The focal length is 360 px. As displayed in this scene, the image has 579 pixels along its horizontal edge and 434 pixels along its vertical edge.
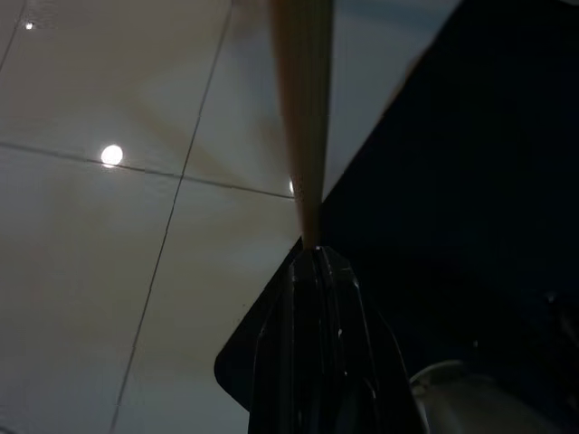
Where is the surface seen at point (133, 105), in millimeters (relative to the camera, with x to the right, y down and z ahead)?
(-389, -287, 875)

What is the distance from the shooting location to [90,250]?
82.7 centimetres

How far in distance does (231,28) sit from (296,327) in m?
0.943

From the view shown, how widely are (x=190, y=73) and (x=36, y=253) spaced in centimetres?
57.3

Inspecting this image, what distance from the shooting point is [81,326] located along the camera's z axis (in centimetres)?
79.7

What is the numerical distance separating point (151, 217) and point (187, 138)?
0.200 m

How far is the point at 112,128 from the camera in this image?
87.4 cm

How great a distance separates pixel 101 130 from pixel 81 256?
312 millimetres

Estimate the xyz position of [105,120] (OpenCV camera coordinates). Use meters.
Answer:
(-0.462, -0.251, 0.882)

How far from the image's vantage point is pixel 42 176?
0.888m

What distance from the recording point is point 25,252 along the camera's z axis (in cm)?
86.1

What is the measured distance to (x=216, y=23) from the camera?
2.860ft

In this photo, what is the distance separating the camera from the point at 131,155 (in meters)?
0.851

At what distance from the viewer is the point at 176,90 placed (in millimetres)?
861

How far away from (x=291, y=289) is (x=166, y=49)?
0.971 m

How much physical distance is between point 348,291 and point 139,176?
0.849m

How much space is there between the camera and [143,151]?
847 mm

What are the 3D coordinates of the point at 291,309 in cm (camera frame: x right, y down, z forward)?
(0.0, 1.9, 7.8)
